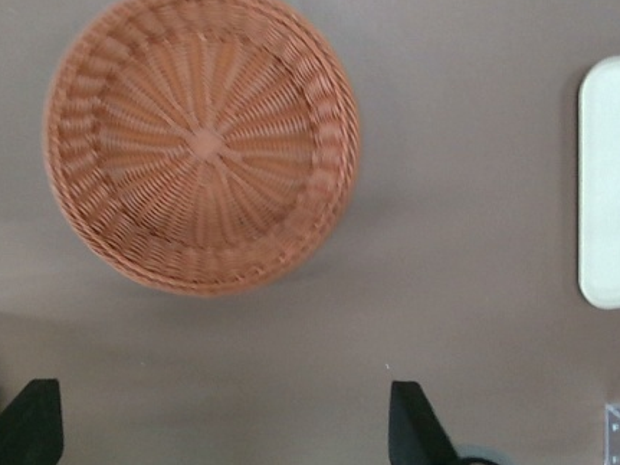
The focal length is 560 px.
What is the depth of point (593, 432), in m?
0.651
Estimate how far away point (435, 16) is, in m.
0.551
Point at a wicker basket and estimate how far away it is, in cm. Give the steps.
Location: (202, 146)
Edge pixels: (45, 137), (357, 137)
Span in the image = 357 − 45 = 312 px
Real span ≈ 28.8 cm
Depth = focal length × real span ÷ span in the image = 560 × 28.8 ÷ 312 = 51.7 cm
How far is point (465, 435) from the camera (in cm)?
64.9
